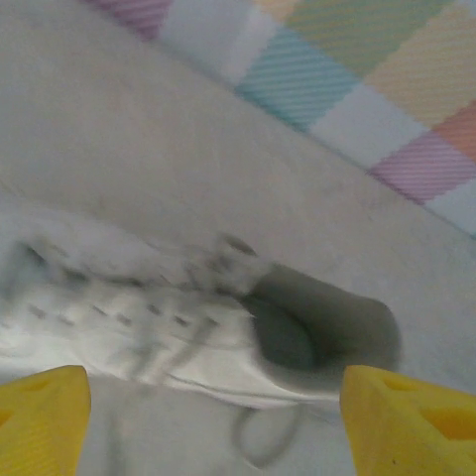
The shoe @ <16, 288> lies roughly 11.9 centimeters from the fingertips.
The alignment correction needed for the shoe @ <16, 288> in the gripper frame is 8.8 centimeters left and 2.2 centimeters down.
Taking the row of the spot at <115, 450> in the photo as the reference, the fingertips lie above it.
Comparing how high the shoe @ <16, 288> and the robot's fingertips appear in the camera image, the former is higher.
